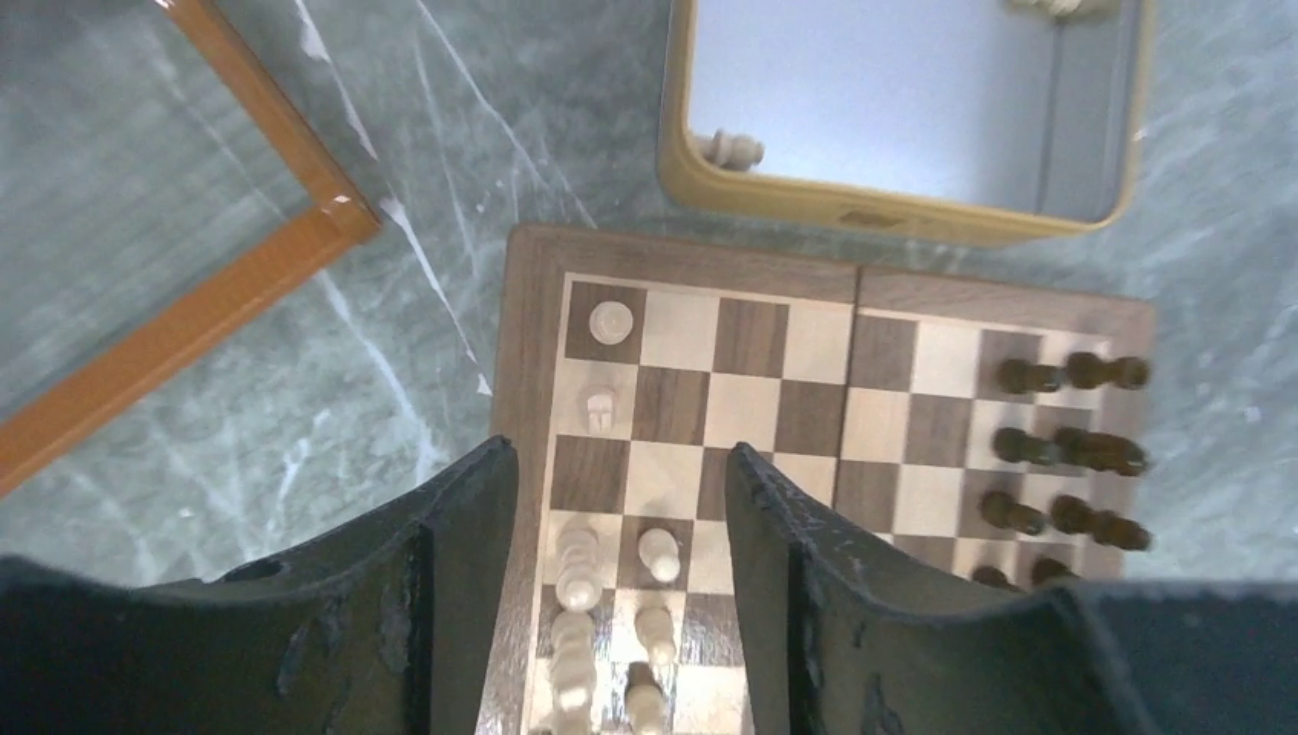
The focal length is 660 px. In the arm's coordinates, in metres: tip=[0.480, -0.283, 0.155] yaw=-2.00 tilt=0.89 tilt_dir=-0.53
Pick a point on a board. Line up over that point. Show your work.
Board: at (822, 360)
Going straight down, the gripper lands at: (595, 414)
Gap right in the image ≈ 0.094 m
Gap up in the image ≈ 0.023 m
Image right, in the arm's axes = (cos(yaw), sin(yaw)) = (cos(-2.00), sin(-2.00)) = (-0.416, -0.909)
Image up, in the arm's axes = (-sin(yaw), cos(yaw)) = (0.909, -0.416)
Move = gap right * image right + gap up * image up = 0.094 * (-0.416, -0.909) + 0.023 * (0.909, -0.416) = (-0.018, -0.095) m
Goal = tip + move = (0.480, -0.283) + (-0.018, -0.095) = (0.462, -0.378) m
Length of the move = sqrt((-0.018)^2 + (-0.095)^2) = 0.097 m
Lined up before moving (within 0.02 m)? 0.097 >= 0.02, so no
